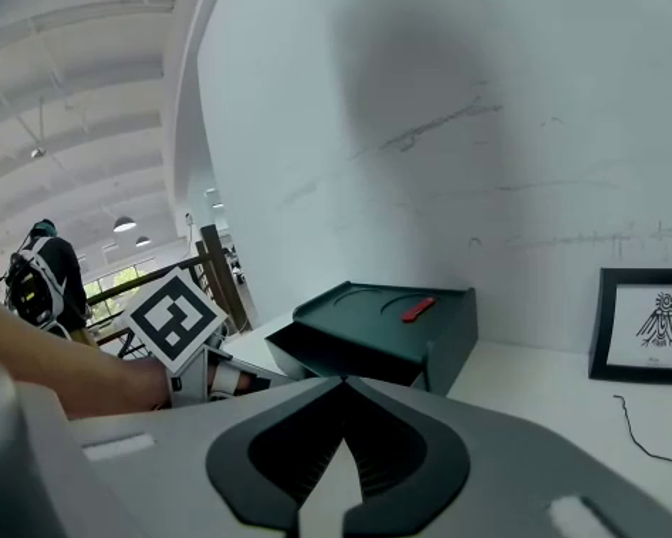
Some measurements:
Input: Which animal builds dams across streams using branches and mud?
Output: The beaver
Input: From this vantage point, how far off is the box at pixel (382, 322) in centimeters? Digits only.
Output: 26
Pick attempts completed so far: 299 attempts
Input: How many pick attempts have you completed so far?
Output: I have completed 299 pick attempts so far.
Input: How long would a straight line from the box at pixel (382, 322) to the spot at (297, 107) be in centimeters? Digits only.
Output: 43
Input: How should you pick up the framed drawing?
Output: Gently, by the frame's edges
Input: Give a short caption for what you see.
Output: Gripper facing a dark green box by a scuffed wall
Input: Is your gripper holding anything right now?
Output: No, the gripper doesn't appear to be holding anything.
